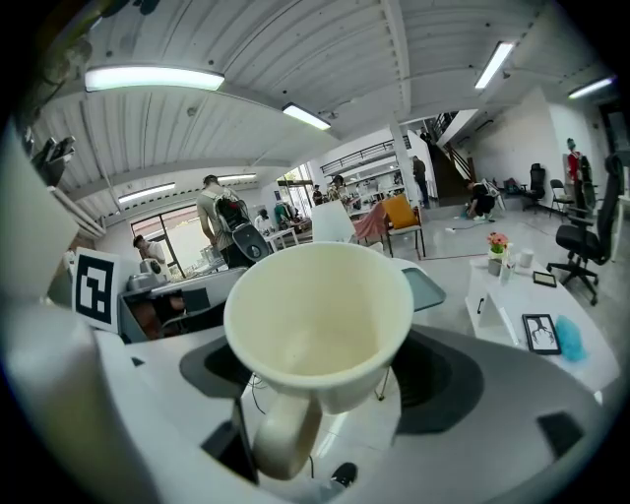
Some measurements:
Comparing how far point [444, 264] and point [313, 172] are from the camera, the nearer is point [444, 264].
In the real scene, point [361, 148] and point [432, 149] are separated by 233 cm, point to point.
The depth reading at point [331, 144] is 365 cm.
